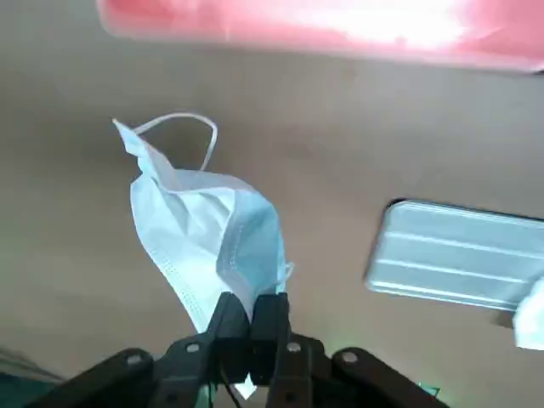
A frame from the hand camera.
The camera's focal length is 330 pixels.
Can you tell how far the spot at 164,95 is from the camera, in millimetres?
365 millimetres.

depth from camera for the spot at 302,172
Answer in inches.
15.4 inches.

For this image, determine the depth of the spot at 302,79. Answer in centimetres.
33.6 centimetres.

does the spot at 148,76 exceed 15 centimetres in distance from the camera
Yes.

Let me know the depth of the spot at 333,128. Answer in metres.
0.359 metres.

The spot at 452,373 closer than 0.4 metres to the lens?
No.

